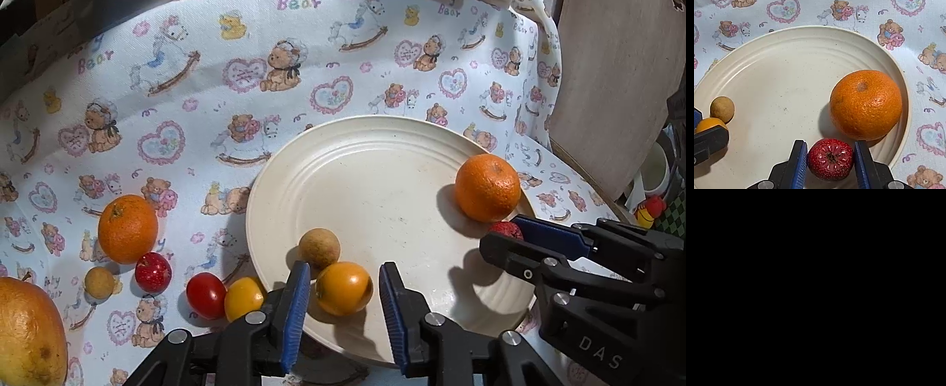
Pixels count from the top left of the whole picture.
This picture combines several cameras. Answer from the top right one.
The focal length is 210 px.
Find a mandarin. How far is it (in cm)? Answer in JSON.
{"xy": [866, 104], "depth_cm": 12.6}
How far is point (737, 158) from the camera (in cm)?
15.2
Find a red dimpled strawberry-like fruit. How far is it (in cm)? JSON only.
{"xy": [831, 158], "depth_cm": 11.5}
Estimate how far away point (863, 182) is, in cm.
8.8
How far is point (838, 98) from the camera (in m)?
0.137
